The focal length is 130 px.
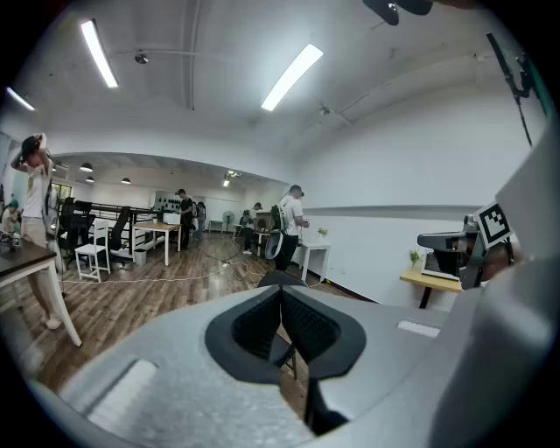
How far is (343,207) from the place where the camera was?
232.7cm

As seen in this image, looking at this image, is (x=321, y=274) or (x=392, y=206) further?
(x=321, y=274)

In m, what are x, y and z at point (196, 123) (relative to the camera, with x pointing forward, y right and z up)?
(2.357, -1.958, 2.317)

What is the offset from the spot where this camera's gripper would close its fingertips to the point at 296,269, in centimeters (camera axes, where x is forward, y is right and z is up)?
(305.2, 39.5, -113.4)

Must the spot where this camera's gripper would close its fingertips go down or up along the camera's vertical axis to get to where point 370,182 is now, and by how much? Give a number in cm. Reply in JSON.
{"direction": "up", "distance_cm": 69.6}

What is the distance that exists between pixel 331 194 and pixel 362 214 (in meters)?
0.769

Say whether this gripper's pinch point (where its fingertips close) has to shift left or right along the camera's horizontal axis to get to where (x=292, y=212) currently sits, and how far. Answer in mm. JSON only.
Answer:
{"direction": "right", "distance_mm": 198}

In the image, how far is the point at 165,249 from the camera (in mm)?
2156

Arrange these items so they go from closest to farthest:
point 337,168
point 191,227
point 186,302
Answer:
1. point 186,302
2. point 337,168
3. point 191,227

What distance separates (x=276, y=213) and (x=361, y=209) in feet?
4.838

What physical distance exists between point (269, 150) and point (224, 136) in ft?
3.999

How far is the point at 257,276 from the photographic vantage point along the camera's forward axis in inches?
100.41

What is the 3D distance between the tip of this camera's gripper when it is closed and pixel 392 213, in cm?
223.0

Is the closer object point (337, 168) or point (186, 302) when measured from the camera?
point (186, 302)

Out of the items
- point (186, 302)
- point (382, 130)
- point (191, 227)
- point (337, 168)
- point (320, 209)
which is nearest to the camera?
point (186, 302)

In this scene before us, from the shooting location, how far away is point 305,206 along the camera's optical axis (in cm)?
320.2

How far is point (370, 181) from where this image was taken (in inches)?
72.02

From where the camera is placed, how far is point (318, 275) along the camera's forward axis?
2.741m

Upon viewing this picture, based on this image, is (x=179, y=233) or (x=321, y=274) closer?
(x=321, y=274)

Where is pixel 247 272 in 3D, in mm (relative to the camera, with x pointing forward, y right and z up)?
(2697, -707, -1085)

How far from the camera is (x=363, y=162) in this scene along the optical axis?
1923mm

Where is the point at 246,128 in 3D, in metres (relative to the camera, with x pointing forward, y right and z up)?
(2.948, -0.874, 2.452)

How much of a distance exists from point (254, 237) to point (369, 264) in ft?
11.246

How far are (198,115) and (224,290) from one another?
12.509ft

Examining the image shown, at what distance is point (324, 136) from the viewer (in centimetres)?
273.8

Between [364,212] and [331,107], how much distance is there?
75.78 inches

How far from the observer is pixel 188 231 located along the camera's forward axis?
3609 mm
